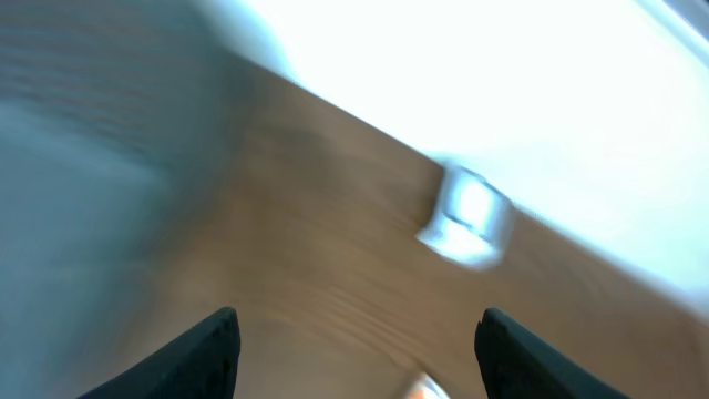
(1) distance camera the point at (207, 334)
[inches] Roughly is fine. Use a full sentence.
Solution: Seen from the camera, the point at (207, 334) lies at a depth of 3 inches.
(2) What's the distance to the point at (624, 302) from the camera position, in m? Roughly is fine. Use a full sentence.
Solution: Seen from the camera, the point at (624, 302) lies at a depth of 0.79 metres.
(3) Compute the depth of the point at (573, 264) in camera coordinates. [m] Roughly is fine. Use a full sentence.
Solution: The point at (573, 264) has a depth from the camera of 0.75 metres.
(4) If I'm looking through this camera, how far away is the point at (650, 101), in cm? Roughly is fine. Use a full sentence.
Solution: The point at (650, 101) appears at a camera distance of 44 centimetres.
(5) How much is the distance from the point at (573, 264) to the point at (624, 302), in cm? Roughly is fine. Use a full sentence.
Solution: Going straight from the point at (573, 264) to the point at (624, 302) covers 17 centimetres.
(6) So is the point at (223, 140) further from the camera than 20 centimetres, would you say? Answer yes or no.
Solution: Yes.
